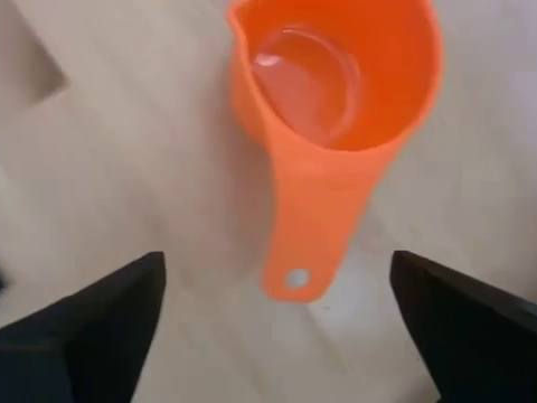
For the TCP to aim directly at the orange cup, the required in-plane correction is 23 mm to the right and 19 mm up.
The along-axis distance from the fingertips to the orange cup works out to 41 mm.
